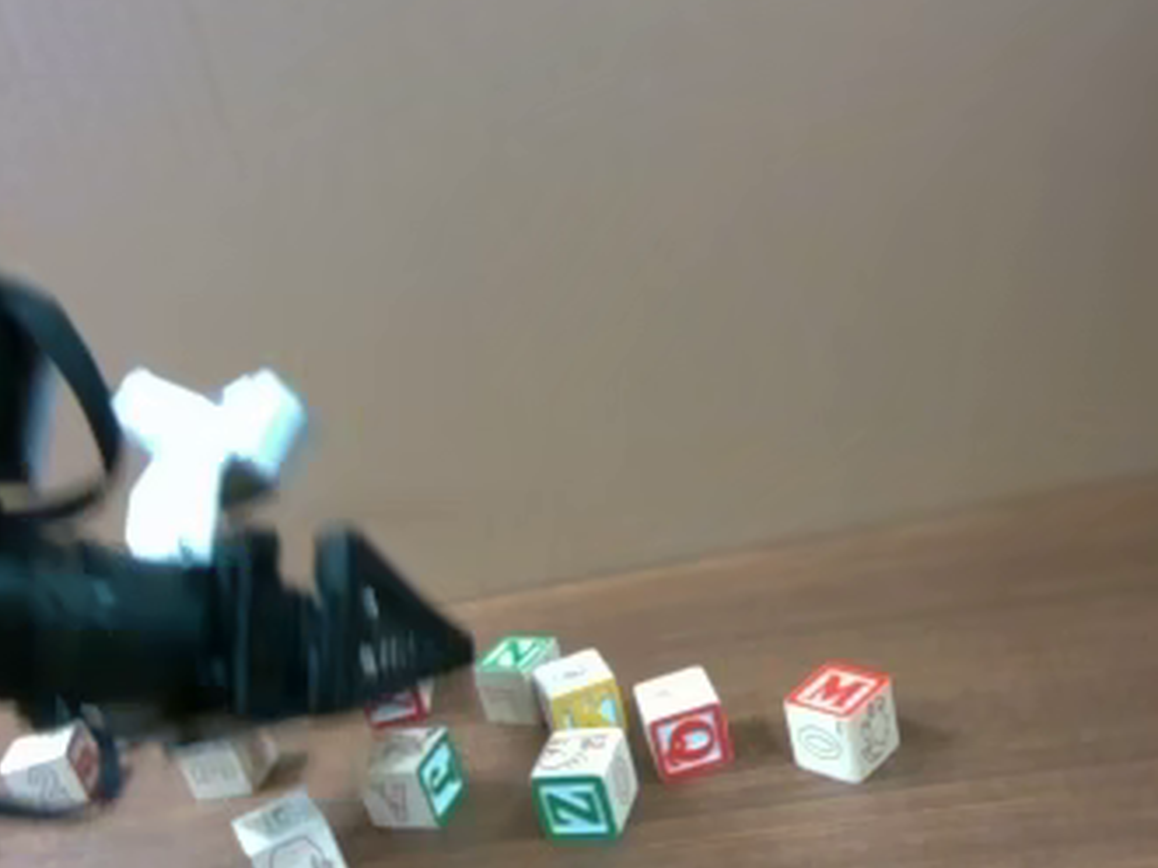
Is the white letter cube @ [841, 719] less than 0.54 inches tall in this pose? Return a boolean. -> false
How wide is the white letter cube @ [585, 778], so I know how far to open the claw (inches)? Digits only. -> 1.5
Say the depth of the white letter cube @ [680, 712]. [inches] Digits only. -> 17.5
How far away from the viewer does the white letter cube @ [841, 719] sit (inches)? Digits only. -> 16.5
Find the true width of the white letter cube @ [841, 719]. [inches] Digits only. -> 1.6
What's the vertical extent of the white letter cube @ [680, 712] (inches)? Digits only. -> 1.2
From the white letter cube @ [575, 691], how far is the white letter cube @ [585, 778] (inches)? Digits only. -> 2.4
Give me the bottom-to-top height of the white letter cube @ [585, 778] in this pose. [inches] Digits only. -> 1.2
